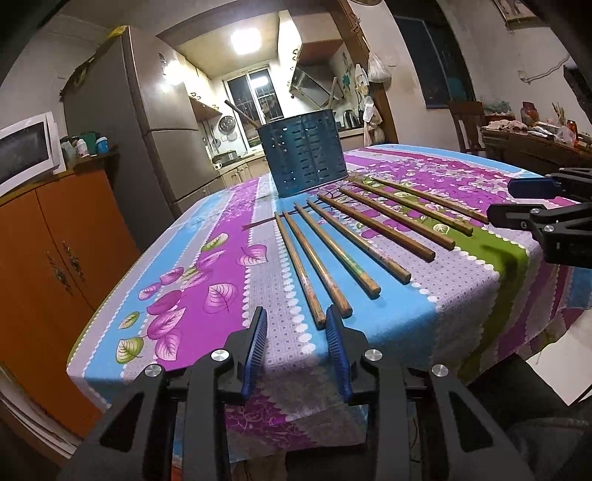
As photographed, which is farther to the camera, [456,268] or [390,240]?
[390,240]

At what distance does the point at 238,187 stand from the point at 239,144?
3.071m

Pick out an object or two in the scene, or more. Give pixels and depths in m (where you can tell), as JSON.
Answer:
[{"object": "cluttered sideboard", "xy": [533, 141]}, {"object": "dark teal slotted utensil holder", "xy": [303, 155], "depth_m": 0.384}, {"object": "fridge", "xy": [148, 122], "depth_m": 0.718}, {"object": "orange cabinet", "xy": [56, 252]}]

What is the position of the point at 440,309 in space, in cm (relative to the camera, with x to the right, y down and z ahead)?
(8.5, 3.4, 11.1)

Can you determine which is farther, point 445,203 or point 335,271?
point 445,203

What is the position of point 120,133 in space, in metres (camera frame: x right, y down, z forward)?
(-0.821, -0.557, 0.721)

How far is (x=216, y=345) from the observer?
0.141 meters

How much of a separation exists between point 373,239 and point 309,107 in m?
3.689

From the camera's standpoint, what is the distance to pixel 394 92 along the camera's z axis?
1.267 metres

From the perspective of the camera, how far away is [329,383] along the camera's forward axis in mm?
114

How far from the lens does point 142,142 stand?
2.488 feet

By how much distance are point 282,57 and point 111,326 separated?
11.322ft

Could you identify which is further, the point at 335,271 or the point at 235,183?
the point at 235,183

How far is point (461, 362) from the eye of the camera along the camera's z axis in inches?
4.75

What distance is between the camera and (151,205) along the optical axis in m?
0.888

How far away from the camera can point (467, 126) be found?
1336mm

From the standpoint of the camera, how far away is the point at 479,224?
0.537 feet

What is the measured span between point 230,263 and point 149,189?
901mm
